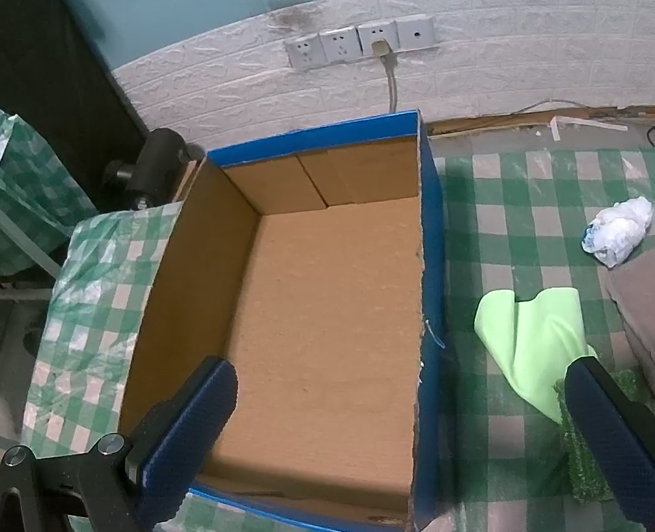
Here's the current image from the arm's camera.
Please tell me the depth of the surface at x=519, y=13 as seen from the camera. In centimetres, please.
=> 65.4 cm.
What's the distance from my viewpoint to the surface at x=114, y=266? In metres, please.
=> 0.522 m.
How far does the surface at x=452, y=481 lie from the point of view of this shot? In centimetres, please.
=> 25.6 cm.
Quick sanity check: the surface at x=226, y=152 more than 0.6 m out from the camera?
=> No.
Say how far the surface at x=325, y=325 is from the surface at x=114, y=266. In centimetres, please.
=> 34.7 cm.
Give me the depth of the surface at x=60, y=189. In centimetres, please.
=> 57.5 cm.
